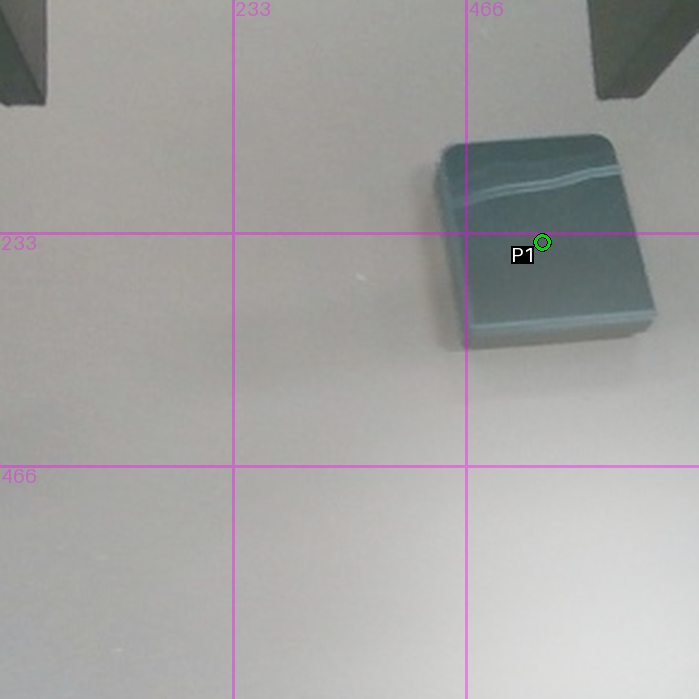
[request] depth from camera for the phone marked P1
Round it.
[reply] around 0.35 metres
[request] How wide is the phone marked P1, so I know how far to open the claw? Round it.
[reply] around 0.07 metres
